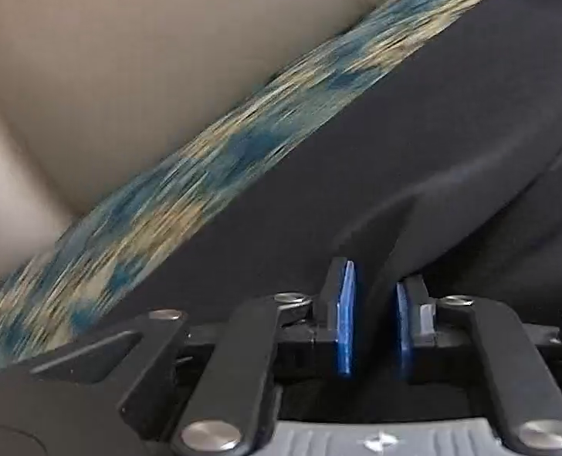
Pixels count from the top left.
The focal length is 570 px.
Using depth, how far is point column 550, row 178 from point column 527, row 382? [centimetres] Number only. 12
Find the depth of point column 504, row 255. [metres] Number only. 0.16
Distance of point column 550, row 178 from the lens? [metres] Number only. 0.17
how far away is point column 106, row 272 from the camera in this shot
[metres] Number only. 0.30
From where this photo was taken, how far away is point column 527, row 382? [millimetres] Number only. 68
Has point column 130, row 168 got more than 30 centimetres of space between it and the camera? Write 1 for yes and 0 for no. 1
